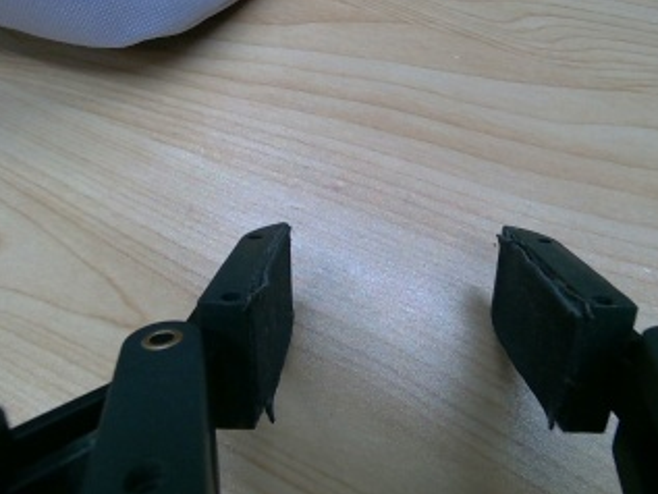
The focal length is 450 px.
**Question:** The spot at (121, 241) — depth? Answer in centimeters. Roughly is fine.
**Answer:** 12 cm

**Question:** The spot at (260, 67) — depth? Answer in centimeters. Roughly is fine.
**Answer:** 15 cm

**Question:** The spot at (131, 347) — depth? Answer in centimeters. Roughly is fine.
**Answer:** 6 cm

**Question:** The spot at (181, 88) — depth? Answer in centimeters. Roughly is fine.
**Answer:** 15 cm

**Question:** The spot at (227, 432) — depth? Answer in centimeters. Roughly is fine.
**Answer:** 10 cm

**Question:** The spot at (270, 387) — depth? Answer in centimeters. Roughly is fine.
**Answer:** 8 cm

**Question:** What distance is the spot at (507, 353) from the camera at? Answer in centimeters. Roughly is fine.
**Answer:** 10 cm

